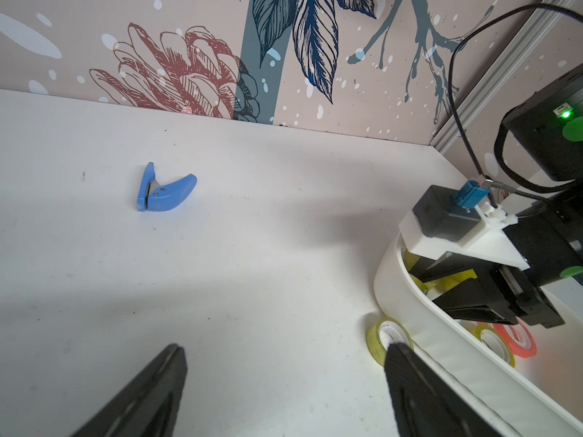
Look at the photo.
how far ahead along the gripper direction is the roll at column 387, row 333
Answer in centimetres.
11.7 cm
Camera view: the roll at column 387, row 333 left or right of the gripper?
right
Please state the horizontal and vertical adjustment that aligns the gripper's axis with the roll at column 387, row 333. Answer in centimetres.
10.7 cm to the right and 13.6 cm down
